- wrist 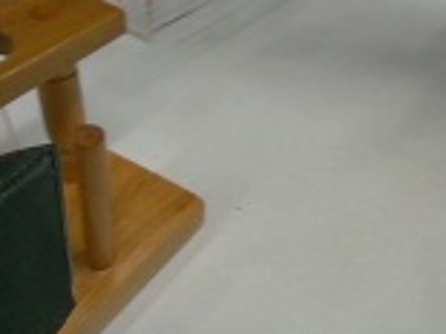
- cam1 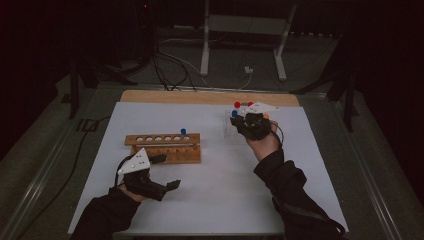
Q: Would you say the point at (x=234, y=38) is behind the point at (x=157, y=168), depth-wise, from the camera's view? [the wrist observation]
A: yes
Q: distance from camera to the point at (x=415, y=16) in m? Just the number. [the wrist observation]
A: 0.392
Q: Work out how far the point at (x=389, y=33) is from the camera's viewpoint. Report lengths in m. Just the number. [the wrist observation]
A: 0.374
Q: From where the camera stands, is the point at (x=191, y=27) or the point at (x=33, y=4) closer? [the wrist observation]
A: point at (x=33, y=4)
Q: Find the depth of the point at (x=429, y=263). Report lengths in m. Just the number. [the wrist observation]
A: 0.244
